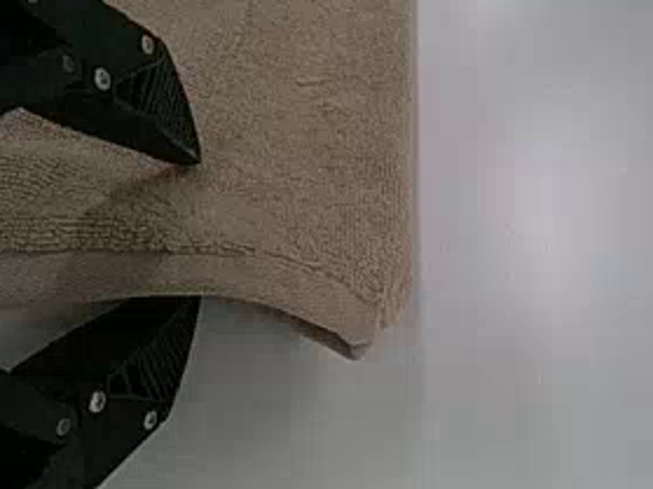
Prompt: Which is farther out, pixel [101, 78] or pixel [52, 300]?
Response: pixel [52, 300]

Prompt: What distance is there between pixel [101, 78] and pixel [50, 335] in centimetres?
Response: 9.5

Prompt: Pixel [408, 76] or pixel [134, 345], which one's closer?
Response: pixel [134, 345]

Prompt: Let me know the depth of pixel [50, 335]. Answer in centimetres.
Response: 18.7

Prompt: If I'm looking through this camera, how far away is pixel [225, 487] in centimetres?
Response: 16.5

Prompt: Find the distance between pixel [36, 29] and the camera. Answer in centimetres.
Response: 12.4

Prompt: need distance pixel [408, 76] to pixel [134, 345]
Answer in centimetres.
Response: 19.0

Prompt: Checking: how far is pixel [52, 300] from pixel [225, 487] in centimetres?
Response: 8.7

